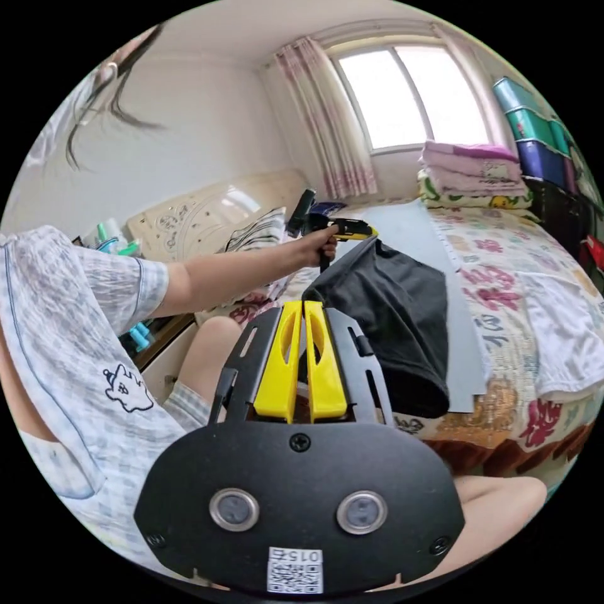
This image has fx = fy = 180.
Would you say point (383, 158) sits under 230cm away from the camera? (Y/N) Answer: Y.
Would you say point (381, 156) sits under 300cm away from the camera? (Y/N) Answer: Y.
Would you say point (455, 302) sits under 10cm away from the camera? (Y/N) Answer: N.
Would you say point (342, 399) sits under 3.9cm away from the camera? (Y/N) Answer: N.
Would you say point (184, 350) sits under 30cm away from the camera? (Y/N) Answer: N.
